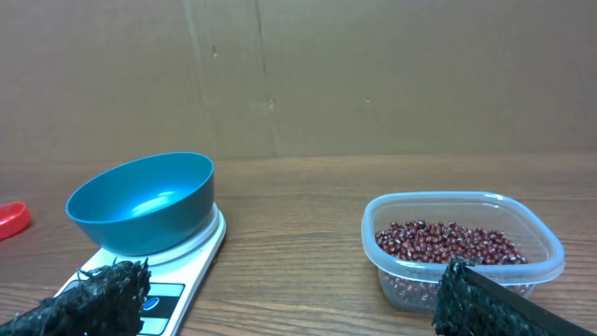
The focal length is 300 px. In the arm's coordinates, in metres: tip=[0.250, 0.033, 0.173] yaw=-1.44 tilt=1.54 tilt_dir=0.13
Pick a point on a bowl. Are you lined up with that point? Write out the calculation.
Bowl: pixel (479, 209)
Where the gripper would land, going straight down: below the image
Error right in the image ≈ 0.183 m
Error up in the image ≈ 0.200 m
Image right, in the arm's axes = (cos(yaw), sin(yaw)) = (cos(-1.44), sin(-1.44)) = (0.130, -0.991)
Image up, in the arm's axes = (-sin(yaw), cos(yaw)) = (0.991, 0.130)
Move = error right × image right + error up × image up = 0.183 × (0.130, -0.991) + 0.200 × (0.991, 0.130) = (0.222, -0.155) m
Target = tip + move = (0.250, 0.033) + (0.222, -0.155) = (0.472, -0.122) m
Length of the move = √(0.222² + (-0.155)²) = 0.271 m
Lined up (within 0.02 m)? 0.271 ≥ 0.02, so no
